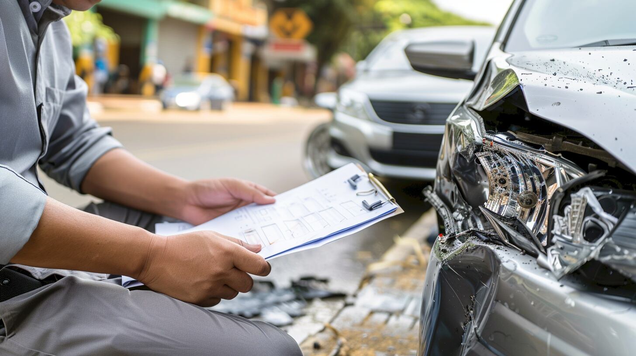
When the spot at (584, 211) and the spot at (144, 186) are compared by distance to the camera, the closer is the spot at (584, 211).
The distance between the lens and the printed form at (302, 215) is 95.4 cm.
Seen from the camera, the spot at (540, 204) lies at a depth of 80.0 cm.
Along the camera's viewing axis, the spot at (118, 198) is 105.9 cm out.
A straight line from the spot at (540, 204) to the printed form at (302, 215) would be 26.3 cm long.
